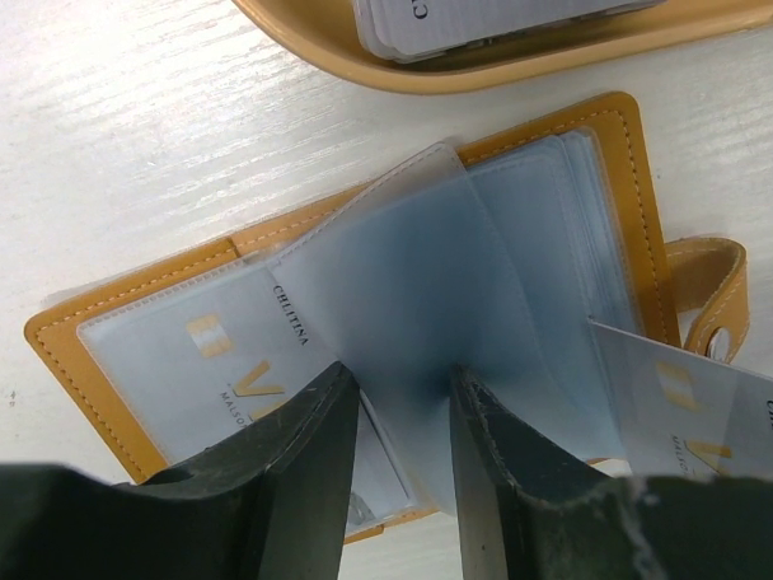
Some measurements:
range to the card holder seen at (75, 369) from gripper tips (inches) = 3.5
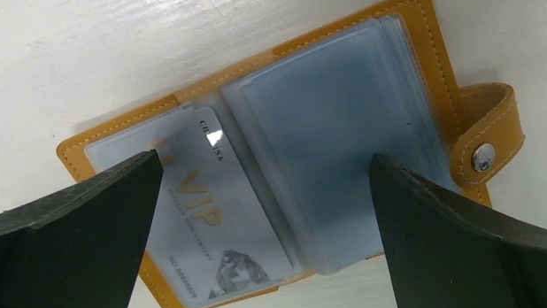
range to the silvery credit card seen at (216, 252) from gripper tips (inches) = 2.2
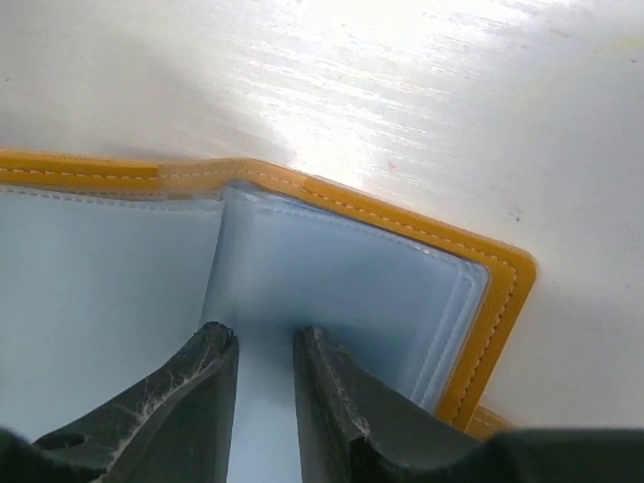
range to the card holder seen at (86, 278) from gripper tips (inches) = 1.9
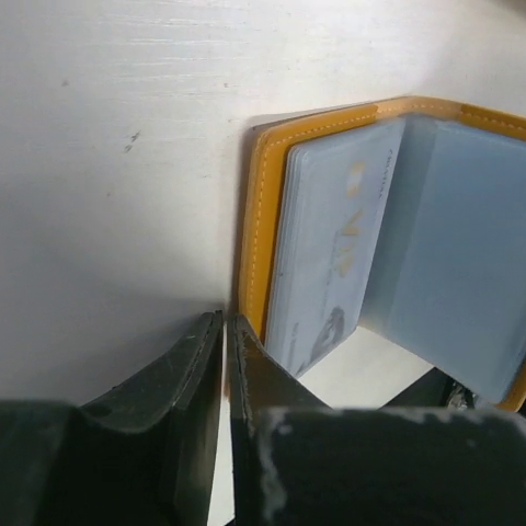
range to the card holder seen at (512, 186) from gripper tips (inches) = 4.0
